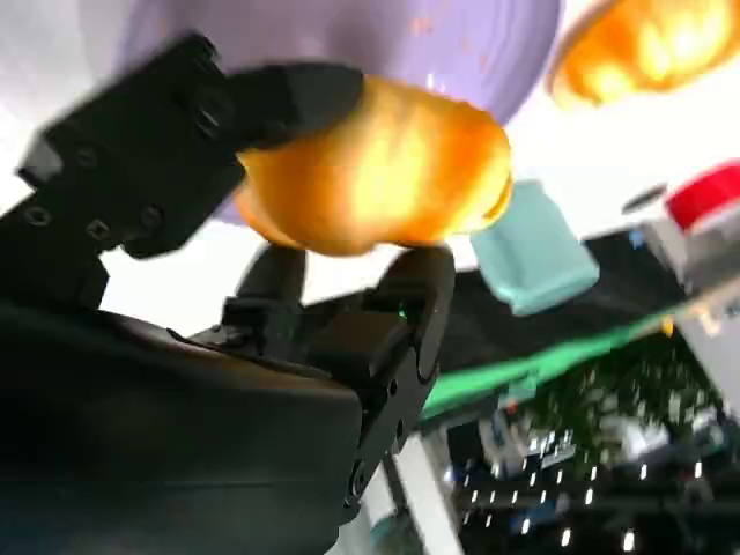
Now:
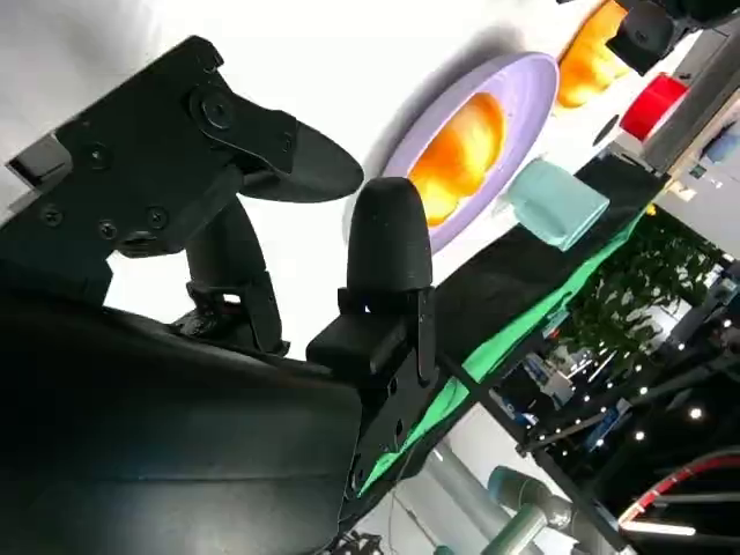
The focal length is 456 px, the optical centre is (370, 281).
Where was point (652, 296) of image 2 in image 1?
[635, 413]
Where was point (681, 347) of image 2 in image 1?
[643, 475]
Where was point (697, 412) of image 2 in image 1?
[630, 545]
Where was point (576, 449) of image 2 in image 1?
[499, 525]
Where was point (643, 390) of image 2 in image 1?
[589, 498]
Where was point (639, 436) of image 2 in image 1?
[565, 540]
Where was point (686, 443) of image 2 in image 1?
out of view
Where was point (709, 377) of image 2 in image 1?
[657, 514]
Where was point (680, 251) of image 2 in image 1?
[681, 381]
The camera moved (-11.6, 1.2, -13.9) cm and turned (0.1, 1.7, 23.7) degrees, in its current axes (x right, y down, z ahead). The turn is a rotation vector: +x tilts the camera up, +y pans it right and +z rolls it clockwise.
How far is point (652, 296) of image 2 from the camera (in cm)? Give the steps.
Match in image 1: (635, 413)
Lens distortion: small
Without the rotation = (635, 413) rotated by (-0.1, -1.7, -23.7) degrees = (648, 299)
Shift in x = 648 - 652 = -4 px, too small to triangulate
Estimated depth ≈ 361.0 cm
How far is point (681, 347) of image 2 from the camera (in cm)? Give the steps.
Match in image 1: (643, 475)
Lens distortion: small
Without the rotation = (643, 475) rotated by (-0.1, -1.7, -23.7) degrees = (679, 351)
Shift in y = 351 - 347 = 4 px, too small to triangulate
Estimated depth ≈ 397.0 cm
